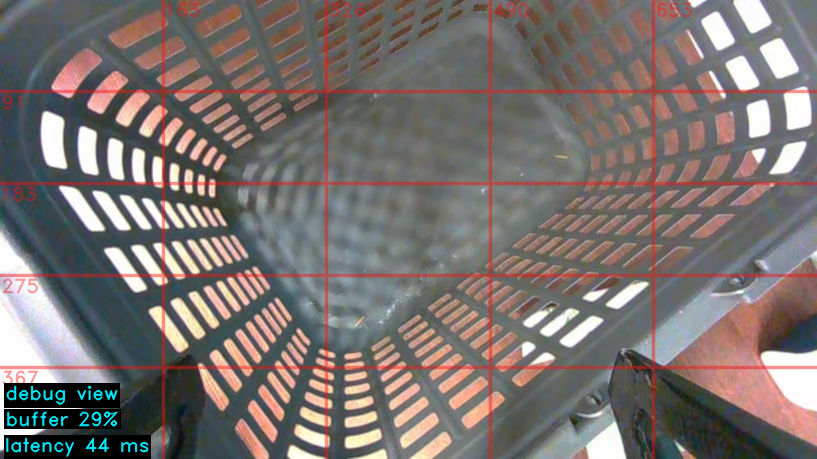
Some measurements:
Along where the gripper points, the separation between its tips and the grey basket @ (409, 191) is 34cm.
